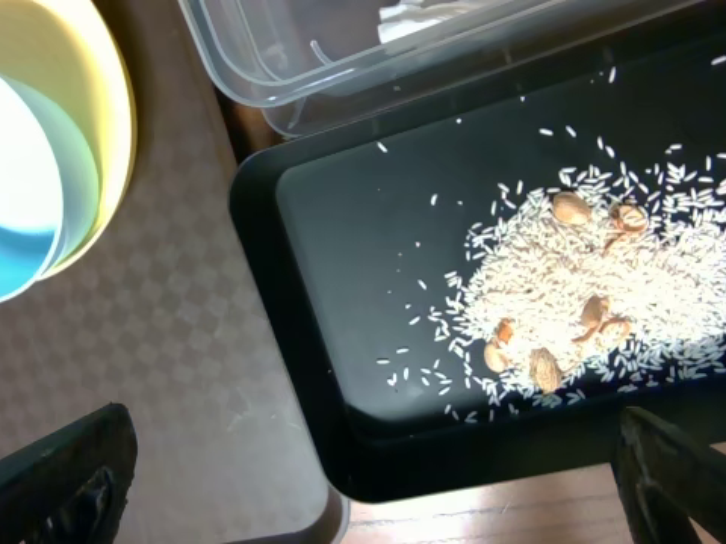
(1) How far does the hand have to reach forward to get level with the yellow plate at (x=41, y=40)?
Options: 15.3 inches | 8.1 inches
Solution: 8.1 inches
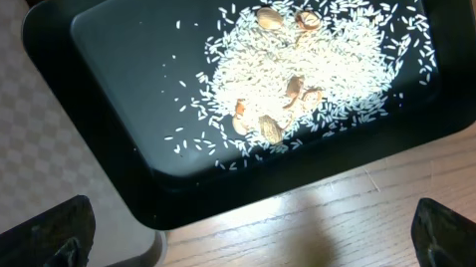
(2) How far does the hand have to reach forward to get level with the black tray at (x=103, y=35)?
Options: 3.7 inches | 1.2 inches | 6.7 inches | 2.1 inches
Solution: 6.7 inches
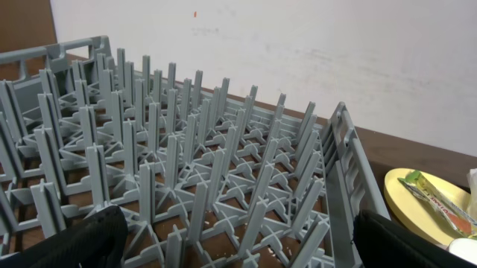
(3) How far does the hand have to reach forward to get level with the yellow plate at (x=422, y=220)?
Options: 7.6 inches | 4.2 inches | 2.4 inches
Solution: 7.6 inches
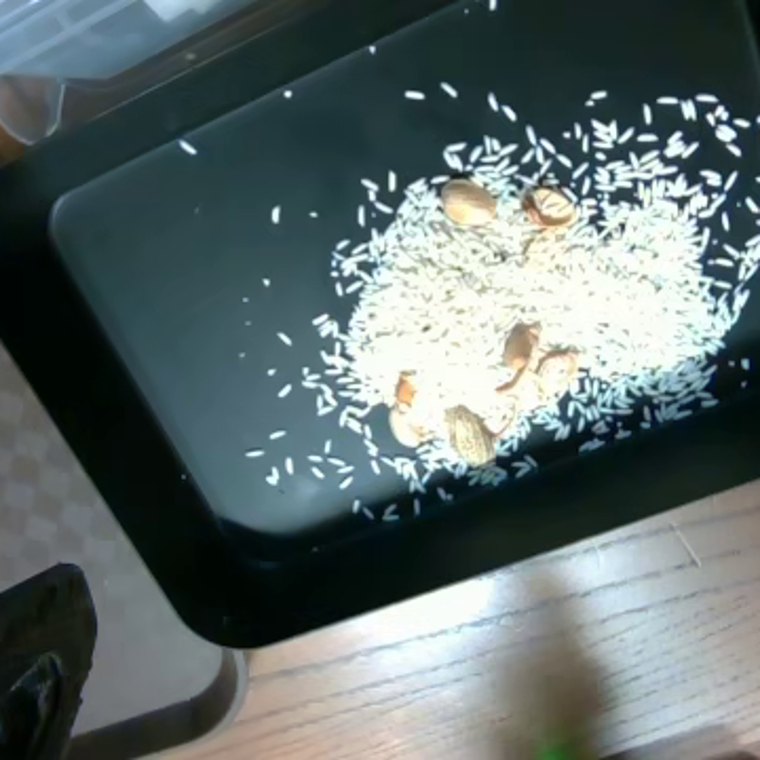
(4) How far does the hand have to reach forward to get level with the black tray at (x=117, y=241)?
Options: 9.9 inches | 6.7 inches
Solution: 6.7 inches
